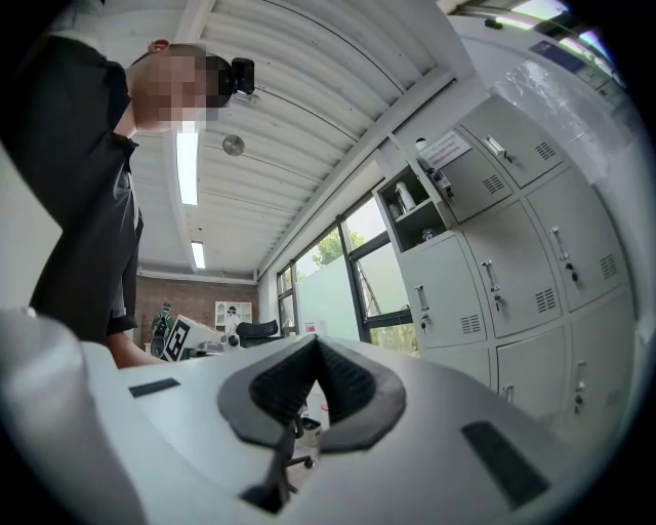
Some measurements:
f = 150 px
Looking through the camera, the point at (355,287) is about 183 cm away.
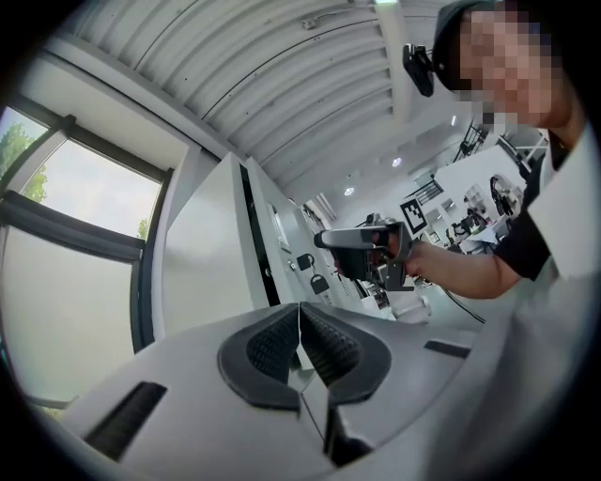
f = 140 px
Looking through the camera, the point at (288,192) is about 183 cm away.
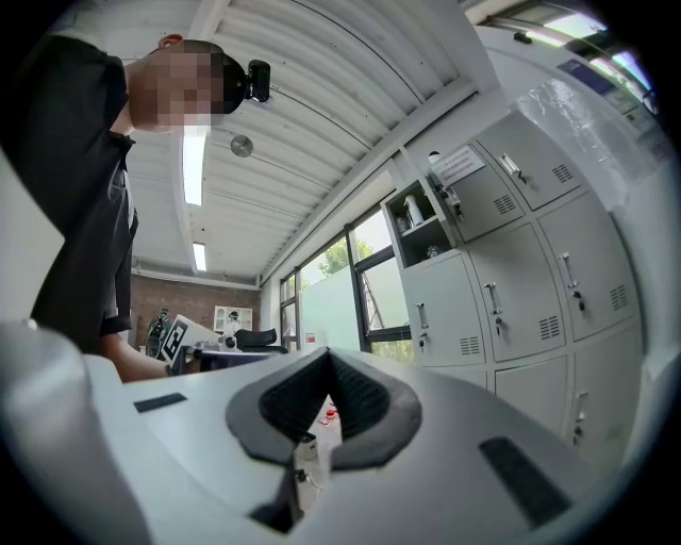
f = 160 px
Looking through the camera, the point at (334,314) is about 229 cm away.
